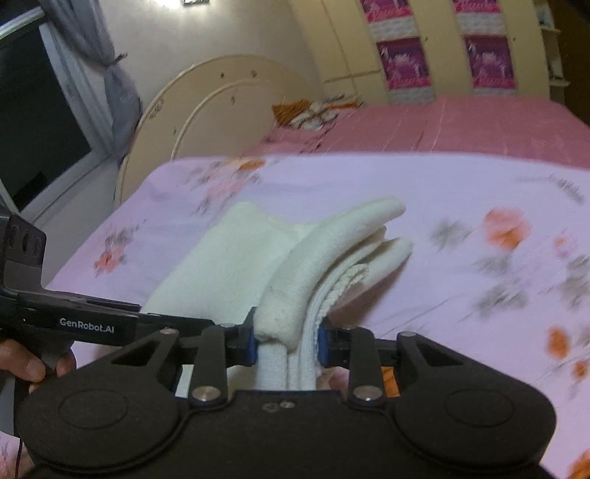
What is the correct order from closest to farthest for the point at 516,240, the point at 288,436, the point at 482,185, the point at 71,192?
the point at 288,436
the point at 516,240
the point at 482,185
the point at 71,192

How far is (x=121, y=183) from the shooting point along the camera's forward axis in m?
0.896

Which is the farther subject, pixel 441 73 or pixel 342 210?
pixel 441 73

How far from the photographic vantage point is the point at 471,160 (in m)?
0.272

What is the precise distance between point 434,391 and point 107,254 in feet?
1.693

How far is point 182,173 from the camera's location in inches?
21.15

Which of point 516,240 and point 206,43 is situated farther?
point 206,43

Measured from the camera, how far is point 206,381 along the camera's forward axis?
0.061 metres

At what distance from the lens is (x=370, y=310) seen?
0.189 metres

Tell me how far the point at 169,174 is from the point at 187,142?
26.83 inches

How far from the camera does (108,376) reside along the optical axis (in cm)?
5.5

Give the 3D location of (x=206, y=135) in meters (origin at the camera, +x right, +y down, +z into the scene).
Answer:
(-0.413, -0.567, 1.194)

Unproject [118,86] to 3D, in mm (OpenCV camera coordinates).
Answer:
(-685, -657, 764)

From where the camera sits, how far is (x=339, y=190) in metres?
0.321

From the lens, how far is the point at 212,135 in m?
1.227

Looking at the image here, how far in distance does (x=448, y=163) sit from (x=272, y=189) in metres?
0.245

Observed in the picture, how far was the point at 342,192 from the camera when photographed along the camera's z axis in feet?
1.034

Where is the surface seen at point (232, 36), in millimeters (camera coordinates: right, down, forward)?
(-356, -1319, 1244)

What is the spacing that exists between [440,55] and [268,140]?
151.7 centimetres

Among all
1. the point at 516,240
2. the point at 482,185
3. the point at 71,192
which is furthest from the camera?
the point at 71,192

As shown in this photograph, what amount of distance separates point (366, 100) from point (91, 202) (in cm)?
218.1

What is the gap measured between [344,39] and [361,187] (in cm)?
215.6

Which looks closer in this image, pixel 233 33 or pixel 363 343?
pixel 363 343
